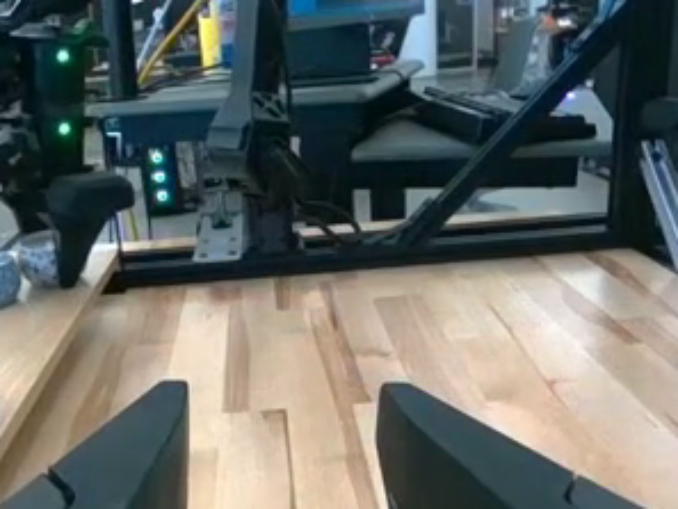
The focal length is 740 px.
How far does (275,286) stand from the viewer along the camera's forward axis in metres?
0.904

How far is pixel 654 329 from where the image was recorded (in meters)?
0.734

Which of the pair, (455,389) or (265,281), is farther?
(265,281)

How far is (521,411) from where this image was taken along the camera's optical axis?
23.01 inches

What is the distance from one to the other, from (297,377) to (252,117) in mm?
268

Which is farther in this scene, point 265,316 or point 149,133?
point 149,133

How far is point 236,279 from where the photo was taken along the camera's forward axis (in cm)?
93.0

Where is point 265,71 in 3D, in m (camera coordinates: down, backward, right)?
(-0.183, -0.748, -0.076)

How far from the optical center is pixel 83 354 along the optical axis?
0.727m

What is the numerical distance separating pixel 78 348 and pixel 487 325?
1.364 feet

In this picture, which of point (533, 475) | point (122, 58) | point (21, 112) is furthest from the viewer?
point (122, 58)

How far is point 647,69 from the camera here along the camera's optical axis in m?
0.953

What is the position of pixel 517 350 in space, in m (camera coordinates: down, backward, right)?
(0.088, -0.702, 0.157)

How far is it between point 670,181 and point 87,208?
668mm

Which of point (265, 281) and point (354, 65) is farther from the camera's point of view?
point (354, 65)

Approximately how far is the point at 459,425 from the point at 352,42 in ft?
5.299

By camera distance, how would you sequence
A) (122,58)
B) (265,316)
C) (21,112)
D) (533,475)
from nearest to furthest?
1. (533,475)
2. (21,112)
3. (265,316)
4. (122,58)

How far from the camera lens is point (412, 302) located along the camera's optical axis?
2.735 ft

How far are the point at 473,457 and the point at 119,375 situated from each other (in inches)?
25.14

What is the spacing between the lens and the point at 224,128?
747mm

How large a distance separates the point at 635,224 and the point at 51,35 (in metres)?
0.728

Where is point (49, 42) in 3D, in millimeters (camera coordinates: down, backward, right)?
(-171, -571, -233)

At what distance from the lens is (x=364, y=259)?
969 millimetres
